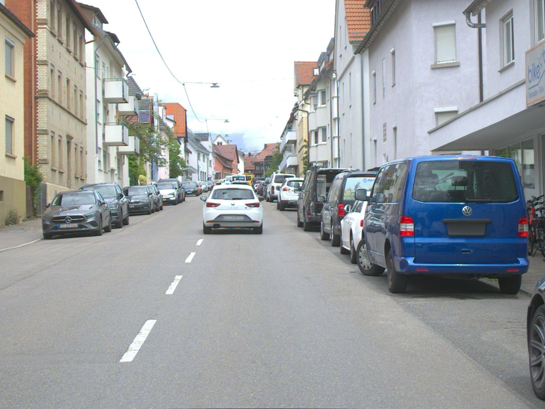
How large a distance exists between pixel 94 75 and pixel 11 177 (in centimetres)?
2389

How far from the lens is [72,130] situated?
56309mm

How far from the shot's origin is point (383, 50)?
52826mm

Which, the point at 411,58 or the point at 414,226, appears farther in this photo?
the point at 411,58

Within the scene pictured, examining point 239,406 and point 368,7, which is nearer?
point 239,406

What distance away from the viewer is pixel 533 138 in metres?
26.8

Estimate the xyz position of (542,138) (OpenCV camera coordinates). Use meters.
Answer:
(6.01, -1.46, 26.04)

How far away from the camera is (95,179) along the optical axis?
64.7 metres

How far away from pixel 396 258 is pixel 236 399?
9089 millimetres

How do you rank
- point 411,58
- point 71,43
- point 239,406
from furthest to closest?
1. point 71,43
2. point 411,58
3. point 239,406

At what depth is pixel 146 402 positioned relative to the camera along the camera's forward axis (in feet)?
26.2

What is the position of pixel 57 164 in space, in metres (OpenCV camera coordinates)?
(-9.65, -1.80, 52.25)

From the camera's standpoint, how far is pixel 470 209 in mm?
15779

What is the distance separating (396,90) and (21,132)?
15316 millimetres

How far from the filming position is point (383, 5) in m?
51.8

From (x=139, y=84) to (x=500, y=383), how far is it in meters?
68.1

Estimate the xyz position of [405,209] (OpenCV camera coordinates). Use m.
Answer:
(1.82, 0.07, 16.02)

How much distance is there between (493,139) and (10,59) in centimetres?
2150

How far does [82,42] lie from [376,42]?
17891 millimetres

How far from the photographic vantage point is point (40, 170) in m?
49.2

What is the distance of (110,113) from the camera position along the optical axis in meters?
73.1

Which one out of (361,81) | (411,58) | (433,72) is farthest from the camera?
(361,81)

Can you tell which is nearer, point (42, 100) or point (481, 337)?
point (481, 337)
